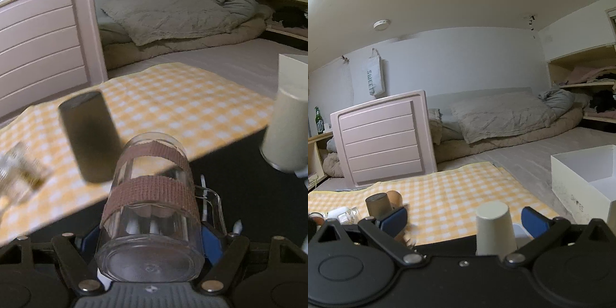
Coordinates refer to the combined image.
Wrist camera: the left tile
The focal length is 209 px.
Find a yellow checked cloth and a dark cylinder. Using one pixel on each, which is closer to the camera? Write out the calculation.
Yellow checked cloth: at (179, 103), depth ~ 42.8 cm
Dark cylinder: at (89, 136), depth ~ 24.6 cm
Comparison: 24.6 < 42.8
Answer: dark cylinder
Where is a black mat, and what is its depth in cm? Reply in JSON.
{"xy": [263, 196], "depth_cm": 22.8}
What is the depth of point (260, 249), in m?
0.082
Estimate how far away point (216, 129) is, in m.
0.341
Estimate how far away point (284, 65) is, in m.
0.397
